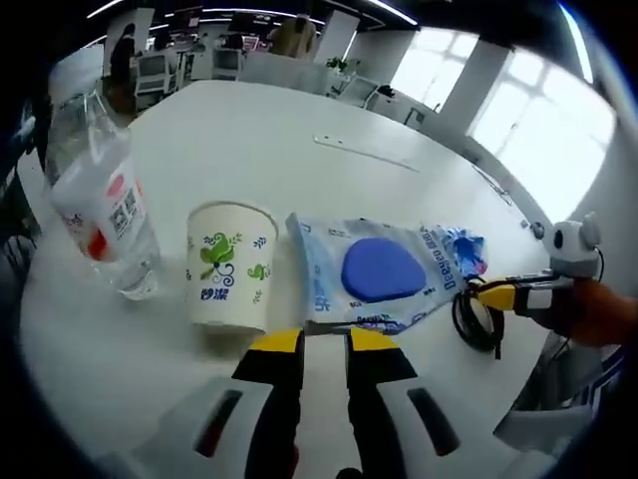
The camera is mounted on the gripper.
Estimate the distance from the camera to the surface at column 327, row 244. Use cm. 20.8 cm
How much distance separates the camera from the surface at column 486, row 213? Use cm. 55.8 cm
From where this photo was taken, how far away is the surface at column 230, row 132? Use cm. 32.8 cm
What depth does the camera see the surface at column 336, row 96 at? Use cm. 203.9 cm
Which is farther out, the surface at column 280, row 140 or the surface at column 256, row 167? The surface at column 280, row 140
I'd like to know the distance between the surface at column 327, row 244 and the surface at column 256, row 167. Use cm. 16.3 cm
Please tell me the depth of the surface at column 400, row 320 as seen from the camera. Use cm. 18.2 cm
